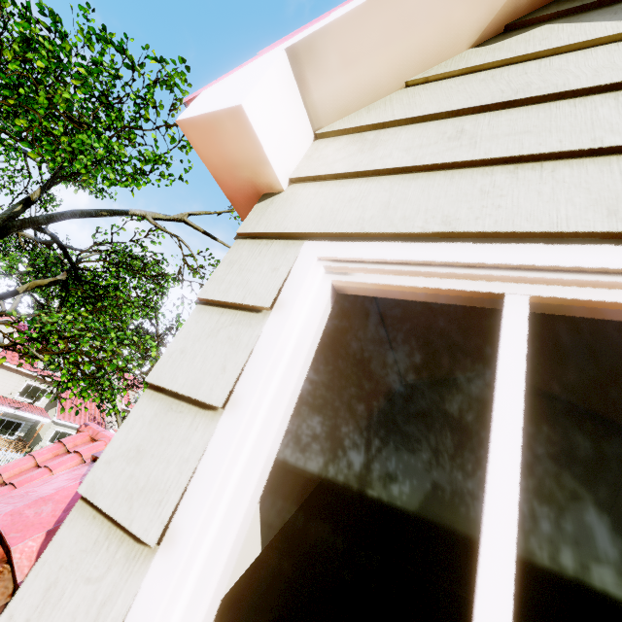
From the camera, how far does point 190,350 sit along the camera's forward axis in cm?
77

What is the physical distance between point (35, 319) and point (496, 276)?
6313 mm

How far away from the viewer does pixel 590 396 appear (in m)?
2.71

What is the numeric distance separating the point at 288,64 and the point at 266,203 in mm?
426

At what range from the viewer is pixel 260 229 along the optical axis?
0.94 meters

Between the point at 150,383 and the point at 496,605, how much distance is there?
766 millimetres

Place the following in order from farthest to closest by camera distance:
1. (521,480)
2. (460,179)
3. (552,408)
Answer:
1. (521,480)
2. (552,408)
3. (460,179)

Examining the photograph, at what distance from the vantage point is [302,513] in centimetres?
253

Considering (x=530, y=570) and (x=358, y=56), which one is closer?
(x=358, y=56)

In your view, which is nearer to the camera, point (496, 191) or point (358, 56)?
point (496, 191)

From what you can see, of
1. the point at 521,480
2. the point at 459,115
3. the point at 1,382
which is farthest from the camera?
the point at 1,382

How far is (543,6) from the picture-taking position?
1.08m

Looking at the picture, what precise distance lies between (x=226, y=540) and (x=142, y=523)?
0.16 m

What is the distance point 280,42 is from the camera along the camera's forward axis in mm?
1000

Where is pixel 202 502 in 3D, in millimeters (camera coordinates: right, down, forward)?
(-197, 348, 564)

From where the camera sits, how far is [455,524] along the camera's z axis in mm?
5539

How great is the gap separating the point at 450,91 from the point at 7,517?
6.21 ft

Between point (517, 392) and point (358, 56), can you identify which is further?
point (358, 56)

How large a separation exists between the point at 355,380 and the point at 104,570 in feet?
4.75

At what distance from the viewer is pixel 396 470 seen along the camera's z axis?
227 inches

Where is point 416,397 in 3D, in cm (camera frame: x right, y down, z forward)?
(169, 140, 499)

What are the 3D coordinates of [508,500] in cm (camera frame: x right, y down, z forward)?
(28, 27, 44)

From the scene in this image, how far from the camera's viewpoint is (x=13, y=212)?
636 cm
